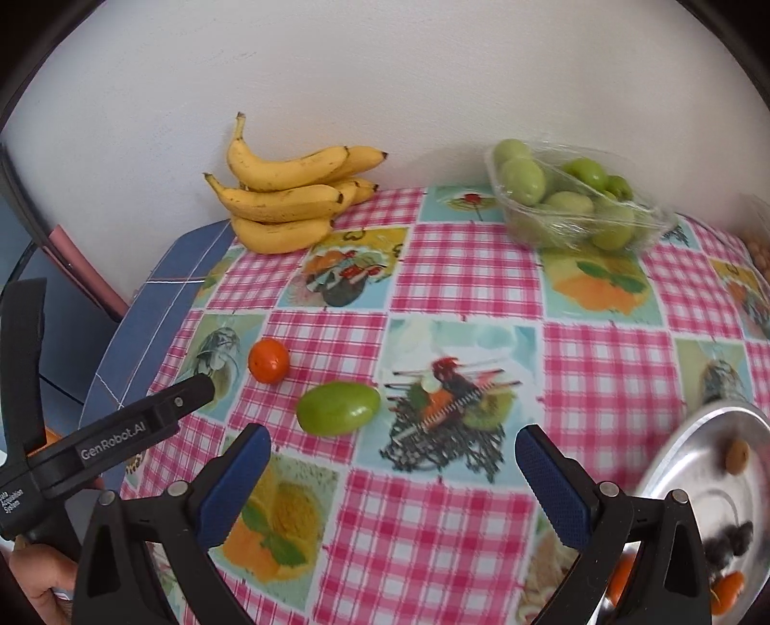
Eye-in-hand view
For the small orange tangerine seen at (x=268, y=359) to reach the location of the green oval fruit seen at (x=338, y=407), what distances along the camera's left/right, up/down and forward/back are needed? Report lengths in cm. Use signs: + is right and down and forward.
6.3, 2.7, -3.8
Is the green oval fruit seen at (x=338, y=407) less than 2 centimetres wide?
Nope.
